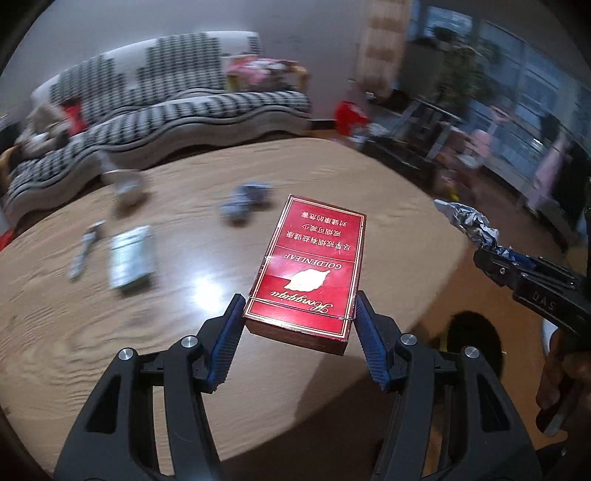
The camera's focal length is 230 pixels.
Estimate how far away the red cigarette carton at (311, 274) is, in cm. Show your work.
True size ≈ 5.6 cm
Edges: (261, 262), (358, 286)
Size in the image = sqrt((358 - 261)^2 + (286 - 262)^2) = 100 px
Distance = focal length * true size / size in the image = 230 * 5.6 / 100 = 12.9 cm
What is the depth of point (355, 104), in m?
2.093
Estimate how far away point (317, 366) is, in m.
0.192
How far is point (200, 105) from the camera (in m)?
0.803
